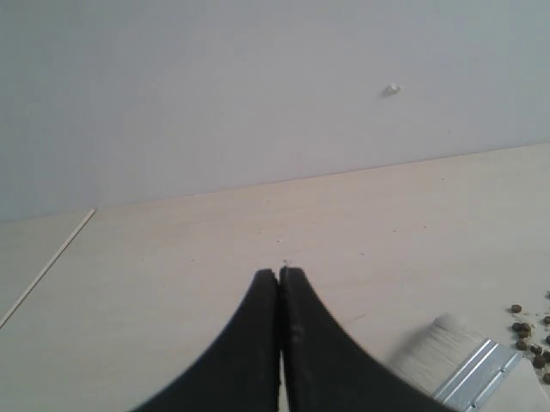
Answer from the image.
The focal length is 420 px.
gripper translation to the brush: 0.15 m right, then 0.17 m down, then 0.15 m forward
